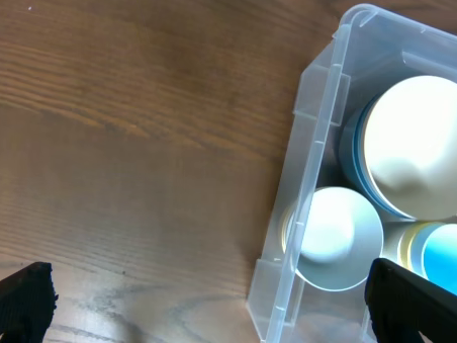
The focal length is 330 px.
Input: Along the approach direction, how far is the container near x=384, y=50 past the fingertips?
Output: Approx. 13.4 in.
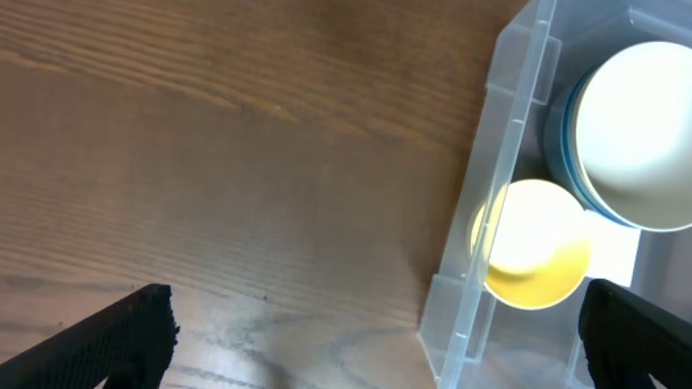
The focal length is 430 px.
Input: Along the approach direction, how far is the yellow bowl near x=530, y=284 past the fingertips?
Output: Approx. 9.8 in.
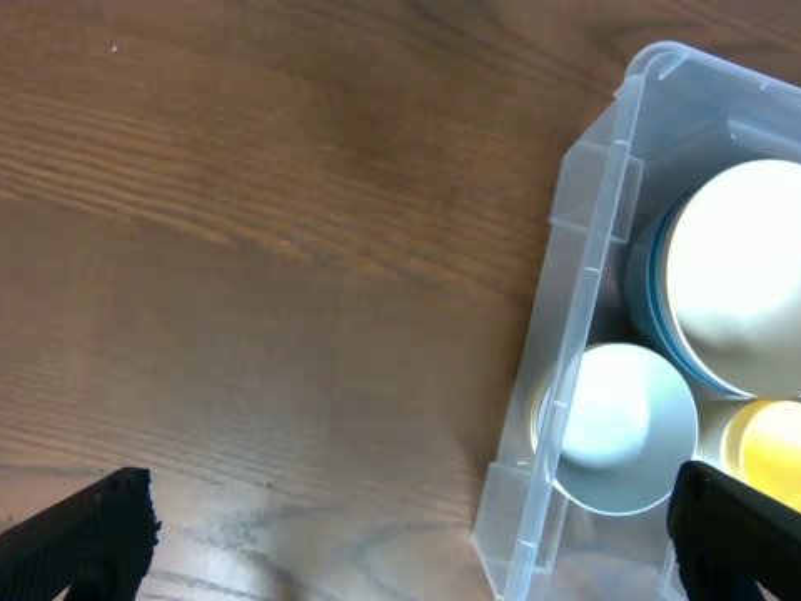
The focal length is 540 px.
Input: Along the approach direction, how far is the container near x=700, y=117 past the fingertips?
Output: Approx. 13.4 in.
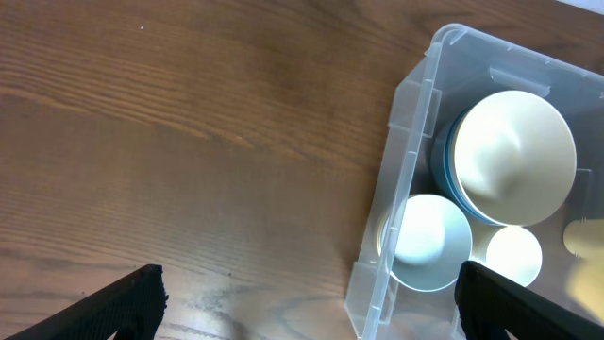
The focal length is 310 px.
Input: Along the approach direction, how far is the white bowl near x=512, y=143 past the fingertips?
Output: Approx. 12.6 in.
